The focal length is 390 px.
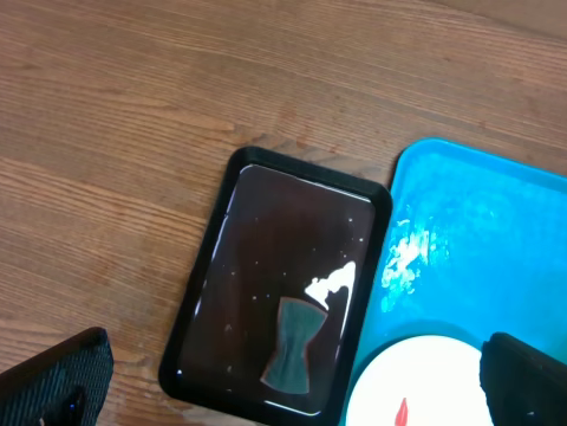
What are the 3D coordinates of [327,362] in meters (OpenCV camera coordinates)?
(0.049, 0.163, 0.415)

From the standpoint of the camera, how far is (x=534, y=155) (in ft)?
1.55

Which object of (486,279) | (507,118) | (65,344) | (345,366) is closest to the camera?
(65,344)

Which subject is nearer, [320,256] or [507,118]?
[320,256]

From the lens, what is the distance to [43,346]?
1.363 ft

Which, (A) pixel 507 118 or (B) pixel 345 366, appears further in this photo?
(A) pixel 507 118

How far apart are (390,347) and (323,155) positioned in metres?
0.23

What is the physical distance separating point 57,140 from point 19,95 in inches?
3.03

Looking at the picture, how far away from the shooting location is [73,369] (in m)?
0.08

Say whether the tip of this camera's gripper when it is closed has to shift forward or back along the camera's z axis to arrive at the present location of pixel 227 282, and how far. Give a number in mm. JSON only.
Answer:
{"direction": "forward", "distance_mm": 335}

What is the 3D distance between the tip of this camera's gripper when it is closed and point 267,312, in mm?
338

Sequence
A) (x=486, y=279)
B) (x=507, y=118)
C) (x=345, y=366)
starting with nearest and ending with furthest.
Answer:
(x=345, y=366) → (x=486, y=279) → (x=507, y=118)

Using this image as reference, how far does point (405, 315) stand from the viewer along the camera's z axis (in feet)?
1.41

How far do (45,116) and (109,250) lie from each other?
18.3 cm

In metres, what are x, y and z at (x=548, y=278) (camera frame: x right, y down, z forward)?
(0.315, 0.078, 0.439)

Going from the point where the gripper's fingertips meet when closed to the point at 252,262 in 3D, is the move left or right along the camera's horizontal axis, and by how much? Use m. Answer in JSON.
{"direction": "left", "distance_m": 0.037}

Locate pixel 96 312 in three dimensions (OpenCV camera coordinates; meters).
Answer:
(-0.204, 0.109, 0.423)

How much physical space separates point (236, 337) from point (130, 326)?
11.6cm

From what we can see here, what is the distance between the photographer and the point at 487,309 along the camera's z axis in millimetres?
432

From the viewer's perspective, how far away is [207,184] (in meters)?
0.46

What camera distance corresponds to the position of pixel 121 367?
16.25 inches

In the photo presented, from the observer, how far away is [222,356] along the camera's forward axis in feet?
1.36

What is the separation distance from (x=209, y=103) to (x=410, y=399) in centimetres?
41.1

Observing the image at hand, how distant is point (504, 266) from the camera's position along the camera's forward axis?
442mm

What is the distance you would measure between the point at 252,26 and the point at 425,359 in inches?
17.94

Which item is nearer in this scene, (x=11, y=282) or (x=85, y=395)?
(x=85, y=395)

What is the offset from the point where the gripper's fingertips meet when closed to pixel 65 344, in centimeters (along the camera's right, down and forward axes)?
(-4.9, -0.6, -1.3)
